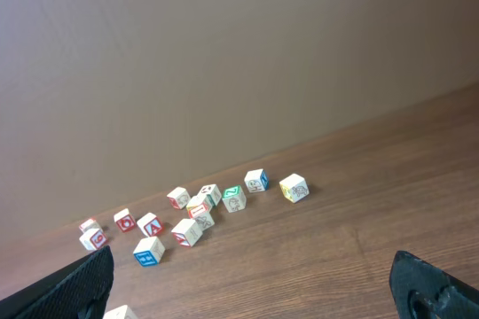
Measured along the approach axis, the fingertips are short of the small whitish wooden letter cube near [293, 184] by 316 millimetres.
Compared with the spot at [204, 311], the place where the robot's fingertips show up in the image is higher.
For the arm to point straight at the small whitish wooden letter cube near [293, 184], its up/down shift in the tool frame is 150 millimetres down.
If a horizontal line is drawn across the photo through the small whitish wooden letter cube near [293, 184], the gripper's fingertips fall below it.
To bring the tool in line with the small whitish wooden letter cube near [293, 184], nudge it right.
